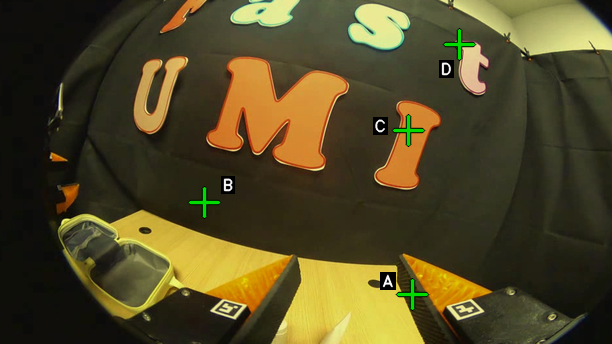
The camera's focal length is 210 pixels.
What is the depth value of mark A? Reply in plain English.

Somewhere near 9.0 cm.

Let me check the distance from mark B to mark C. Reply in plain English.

Around 70.8 cm, point to point.

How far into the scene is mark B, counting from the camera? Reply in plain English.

64.2 cm or so.

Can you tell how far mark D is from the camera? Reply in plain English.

About 47.2 cm from the camera.

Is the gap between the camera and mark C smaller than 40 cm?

No.

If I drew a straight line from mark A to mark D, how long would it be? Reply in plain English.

The distance is about 88.9 cm.

